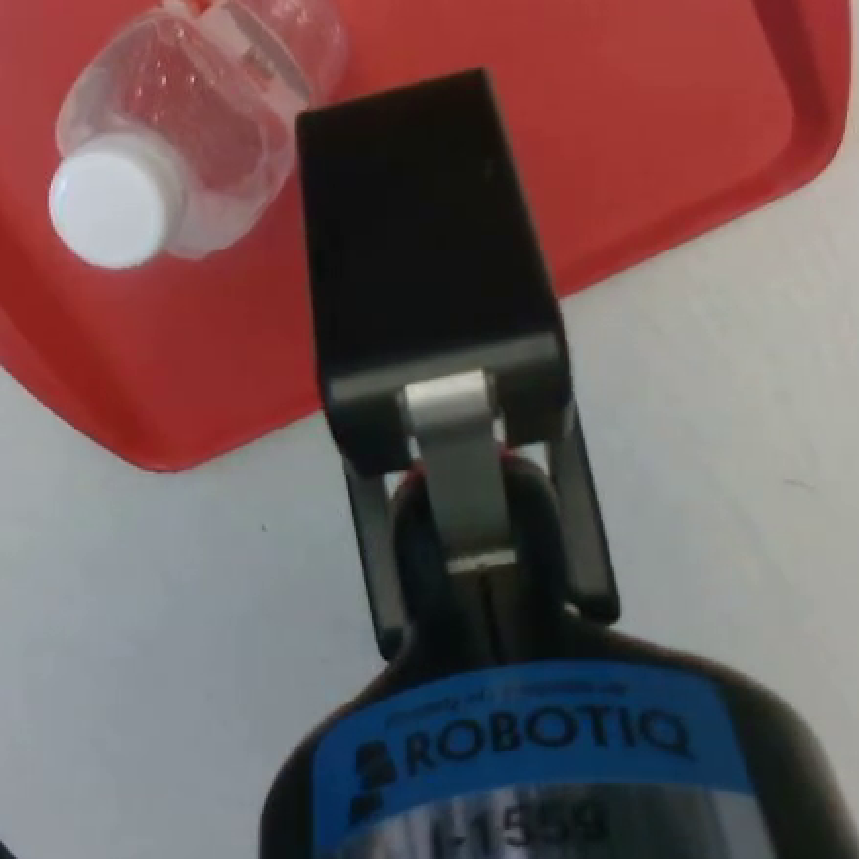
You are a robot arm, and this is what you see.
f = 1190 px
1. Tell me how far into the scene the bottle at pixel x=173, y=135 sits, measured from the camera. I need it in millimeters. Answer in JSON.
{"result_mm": 331}
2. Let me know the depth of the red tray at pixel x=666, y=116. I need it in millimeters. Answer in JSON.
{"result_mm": 479}
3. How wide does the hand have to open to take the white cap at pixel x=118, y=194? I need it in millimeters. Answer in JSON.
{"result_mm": 34}
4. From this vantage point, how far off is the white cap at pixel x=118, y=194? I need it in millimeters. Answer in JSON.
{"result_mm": 300}
